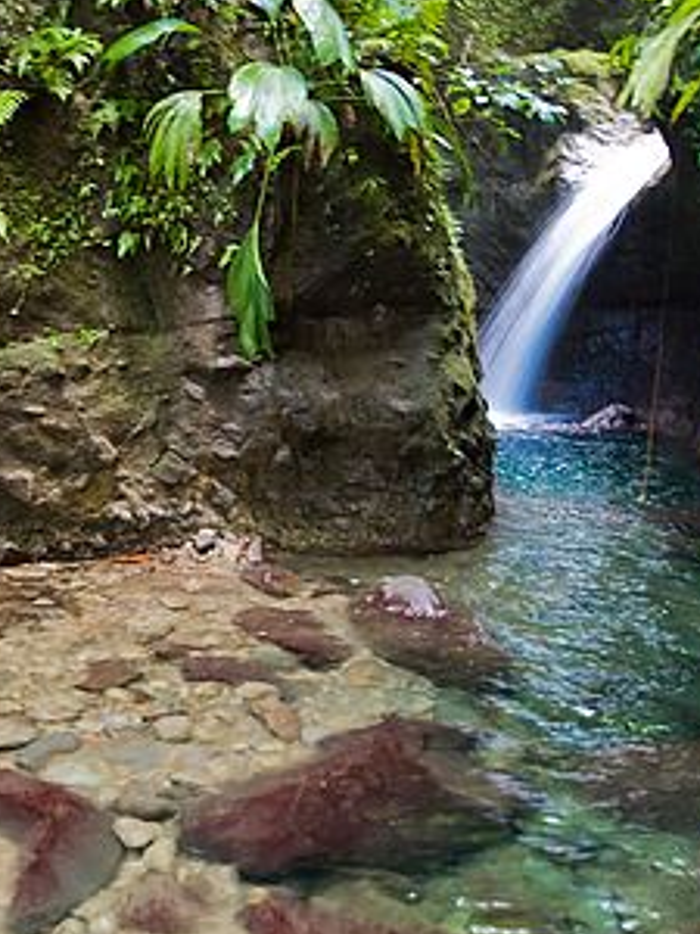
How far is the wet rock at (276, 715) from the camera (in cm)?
247.9
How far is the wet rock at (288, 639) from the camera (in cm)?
305.5
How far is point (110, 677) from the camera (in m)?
2.613
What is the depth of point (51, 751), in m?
2.217
